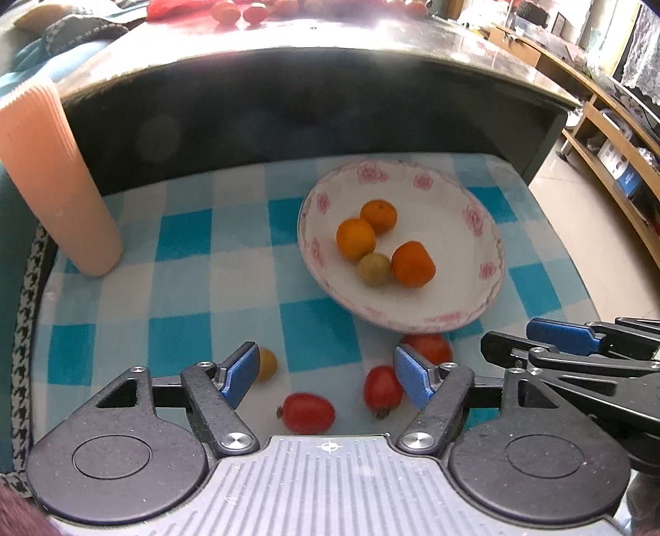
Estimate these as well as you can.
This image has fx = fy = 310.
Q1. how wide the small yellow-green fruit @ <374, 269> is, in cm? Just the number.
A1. 2.6

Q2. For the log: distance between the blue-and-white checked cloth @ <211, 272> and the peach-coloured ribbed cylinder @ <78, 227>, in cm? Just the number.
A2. 12.7

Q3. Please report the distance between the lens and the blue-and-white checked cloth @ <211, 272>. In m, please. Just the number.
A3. 0.253

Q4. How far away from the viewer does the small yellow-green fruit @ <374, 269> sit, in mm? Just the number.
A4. 235

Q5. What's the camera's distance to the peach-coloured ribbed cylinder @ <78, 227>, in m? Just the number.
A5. 0.186

